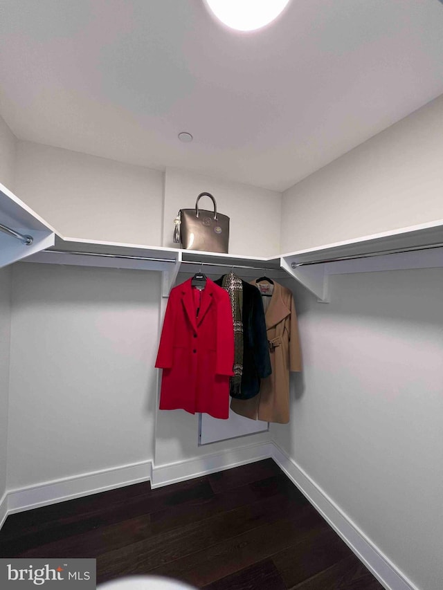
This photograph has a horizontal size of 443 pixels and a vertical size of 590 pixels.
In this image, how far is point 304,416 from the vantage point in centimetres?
178

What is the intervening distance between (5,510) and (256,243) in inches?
100

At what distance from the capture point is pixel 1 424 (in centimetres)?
139

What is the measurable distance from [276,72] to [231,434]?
7.78ft

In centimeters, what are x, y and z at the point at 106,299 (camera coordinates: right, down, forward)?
(-84, 4, 166)

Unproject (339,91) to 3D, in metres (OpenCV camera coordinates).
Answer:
(0.55, -0.96, 1.07)

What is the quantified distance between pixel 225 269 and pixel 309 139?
1.02 meters

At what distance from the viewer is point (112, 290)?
1.67 meters

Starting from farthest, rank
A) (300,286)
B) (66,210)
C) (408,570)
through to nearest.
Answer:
(300,286), (66,210), (408,570)

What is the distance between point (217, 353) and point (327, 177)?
147cm

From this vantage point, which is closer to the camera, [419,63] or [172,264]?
[419,63]

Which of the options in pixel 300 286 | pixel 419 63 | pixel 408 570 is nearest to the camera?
pixel 419 63

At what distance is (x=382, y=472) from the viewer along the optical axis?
124 centimetres

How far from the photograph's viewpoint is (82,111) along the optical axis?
4.03ft

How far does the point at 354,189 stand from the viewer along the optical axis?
57.0 inches

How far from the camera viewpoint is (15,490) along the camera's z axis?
58.3 inches

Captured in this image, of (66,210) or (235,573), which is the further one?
(66,210)

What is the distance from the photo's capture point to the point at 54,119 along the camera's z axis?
50.9 inches

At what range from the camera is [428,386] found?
108cm

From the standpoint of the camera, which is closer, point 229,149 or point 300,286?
point 229,149

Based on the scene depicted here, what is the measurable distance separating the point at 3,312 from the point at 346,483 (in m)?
2.35

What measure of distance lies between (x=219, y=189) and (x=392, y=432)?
6.42ft

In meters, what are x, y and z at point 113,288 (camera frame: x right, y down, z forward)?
(-0.79, -0.05, 1.67)
